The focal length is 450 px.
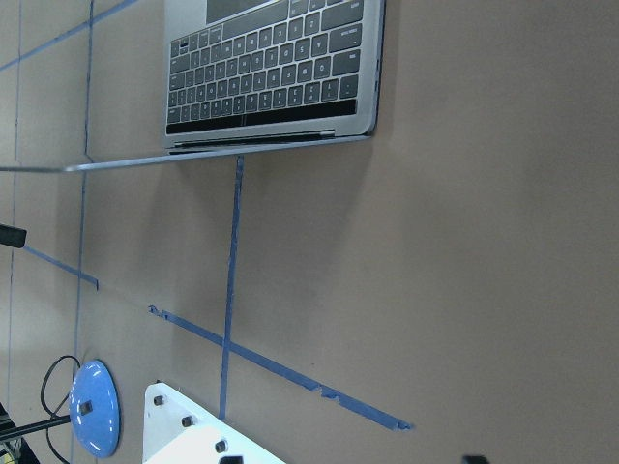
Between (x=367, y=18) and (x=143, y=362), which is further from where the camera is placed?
(x=143, y=362)

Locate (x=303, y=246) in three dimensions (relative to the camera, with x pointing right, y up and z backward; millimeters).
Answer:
(-6, -13, -379)

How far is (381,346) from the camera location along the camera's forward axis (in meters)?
0.324

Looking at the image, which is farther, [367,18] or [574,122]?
[367,18]

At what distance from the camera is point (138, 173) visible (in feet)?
1.922

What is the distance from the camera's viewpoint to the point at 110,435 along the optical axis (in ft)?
2.020

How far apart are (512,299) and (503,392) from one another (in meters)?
0.056

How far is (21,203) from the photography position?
0.958m

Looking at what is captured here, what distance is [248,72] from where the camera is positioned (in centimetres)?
41.7

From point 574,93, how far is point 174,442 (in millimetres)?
496

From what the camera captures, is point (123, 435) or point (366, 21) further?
point (123, 435)

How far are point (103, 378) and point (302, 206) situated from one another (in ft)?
1.473

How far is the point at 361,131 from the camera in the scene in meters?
0.325

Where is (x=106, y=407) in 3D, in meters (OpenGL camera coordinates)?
(-0.284, -0.247, -0.623)

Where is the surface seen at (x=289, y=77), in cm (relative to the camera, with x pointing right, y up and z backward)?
(-1.8, 12.9, -37.7)

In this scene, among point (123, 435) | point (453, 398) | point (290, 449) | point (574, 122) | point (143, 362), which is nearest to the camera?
point (574, 122)

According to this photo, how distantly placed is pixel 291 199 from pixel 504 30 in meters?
0.203

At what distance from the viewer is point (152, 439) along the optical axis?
1.745ft

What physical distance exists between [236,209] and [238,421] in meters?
0.210

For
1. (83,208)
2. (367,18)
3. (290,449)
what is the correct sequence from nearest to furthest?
(367,18) → (290,449) → (83,208)

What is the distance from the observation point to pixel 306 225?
37.7cm

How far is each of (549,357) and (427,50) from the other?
8.06 inches

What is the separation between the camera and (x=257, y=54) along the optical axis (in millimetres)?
407
